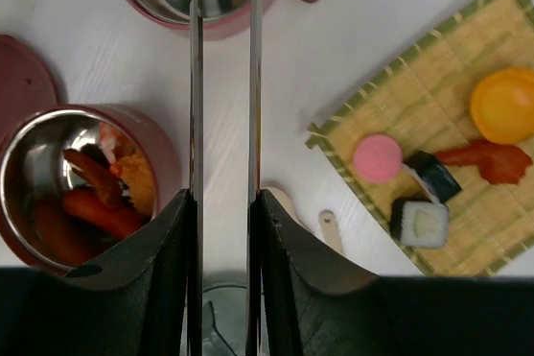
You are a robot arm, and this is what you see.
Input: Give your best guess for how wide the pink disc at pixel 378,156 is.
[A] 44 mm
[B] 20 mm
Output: A
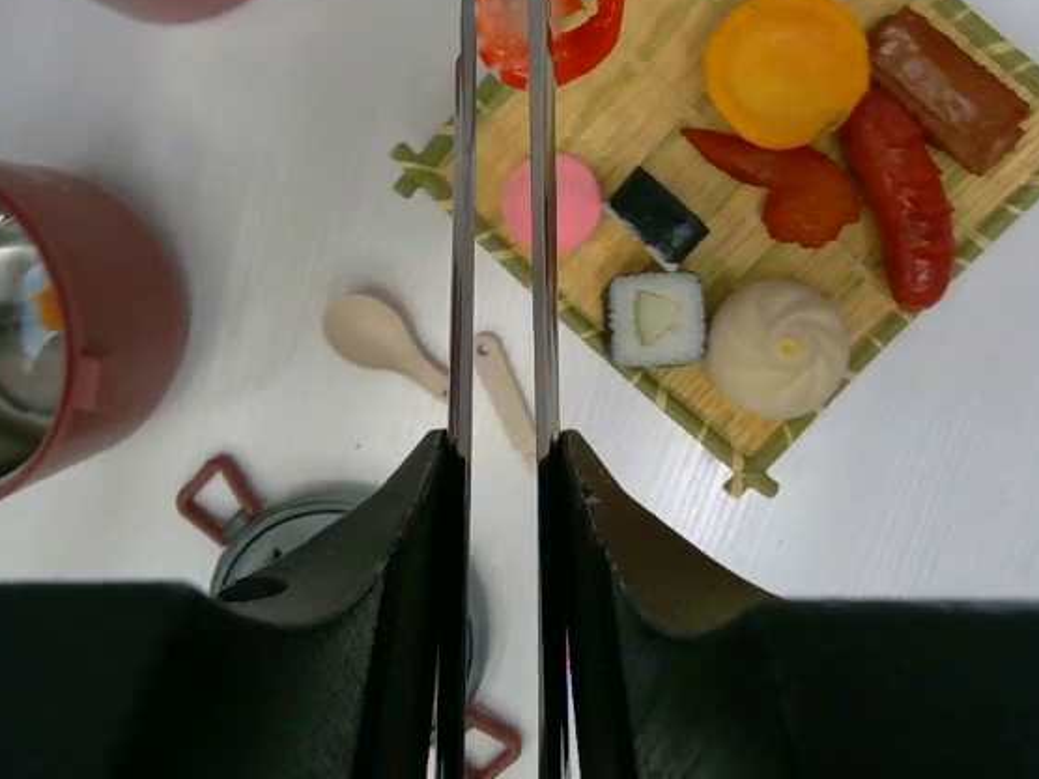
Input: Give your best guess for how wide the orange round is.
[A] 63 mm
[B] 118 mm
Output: A
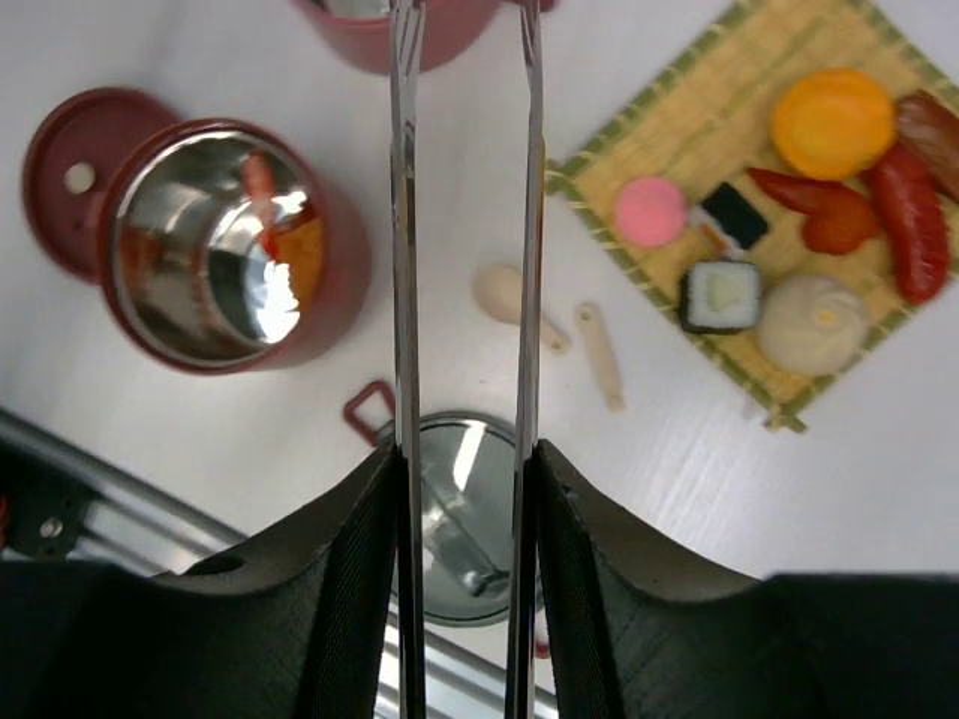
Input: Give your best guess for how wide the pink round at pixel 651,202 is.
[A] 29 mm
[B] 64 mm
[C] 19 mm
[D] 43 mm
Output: D
